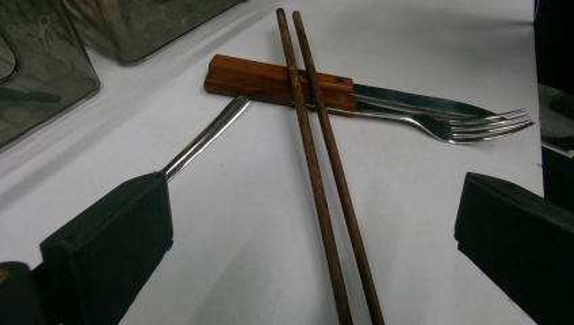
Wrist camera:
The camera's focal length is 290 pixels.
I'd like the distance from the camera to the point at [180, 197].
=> approx. 0.140m
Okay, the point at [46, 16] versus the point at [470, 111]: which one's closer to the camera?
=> the point at [46, 16]
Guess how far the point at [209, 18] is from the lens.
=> approx. 0.241m
